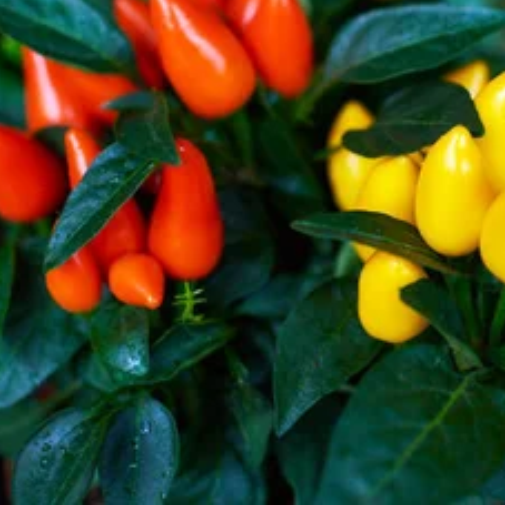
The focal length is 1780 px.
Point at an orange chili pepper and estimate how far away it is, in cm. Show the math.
Position in the image: (187, 216)
Edge pixels: (185, 279), (187, 141)
Apparent span = √((187 - 185)² + (279 - 141)²) = 138 px
True span ≈ 2.9 cm
Distance = focal length × true span / apparent span = 1780 × 2.9 / 138 = 37.4 cm
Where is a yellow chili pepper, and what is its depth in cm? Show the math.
Position in the image: (452, 194)
Edge pixels: (450, 254), (457, 127)
Apparent span = √((457 - 450)² + (254 - 127)²) = 127 px
True span ≈ 2.5 cm
Distance = focal length × true span / apparent span = 1780 × 2.5 / 127 = 35.0 cm
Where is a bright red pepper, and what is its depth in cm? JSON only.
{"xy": [16, 172], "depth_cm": 39.4}
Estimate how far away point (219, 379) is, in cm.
39.9
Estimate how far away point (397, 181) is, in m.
0.365
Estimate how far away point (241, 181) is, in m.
0.413
